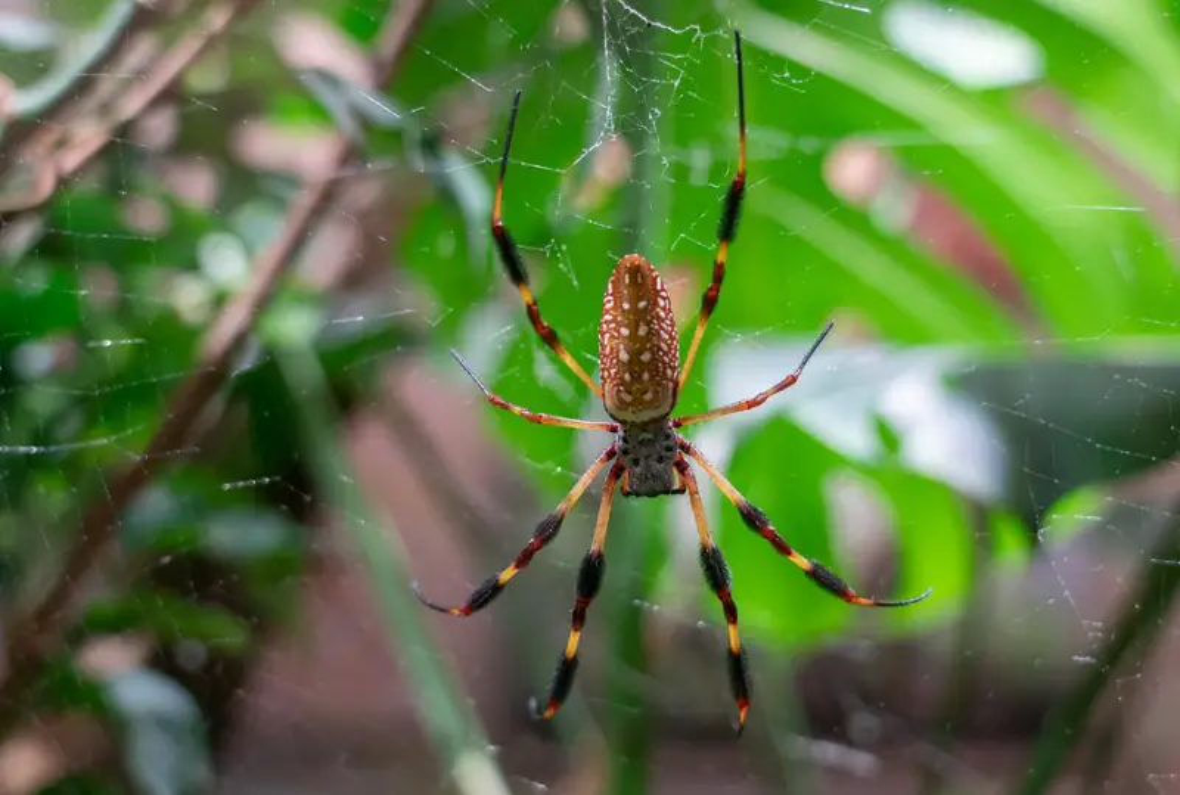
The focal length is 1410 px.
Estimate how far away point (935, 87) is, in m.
0.23
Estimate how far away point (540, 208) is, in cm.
24.2
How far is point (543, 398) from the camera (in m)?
0.26
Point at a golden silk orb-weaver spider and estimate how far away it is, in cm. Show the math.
Location: (645, 428)
Edge pixels: (733, 39), (739, 729)
Size in pixels = √((739 − 733)² + (729 − 39)²) = 690 px
Actual size ≈ 10.3 cm
Depth = focal length × actual size / size in pixels = 1410 × 10.3 / 690 = 21.0 cm
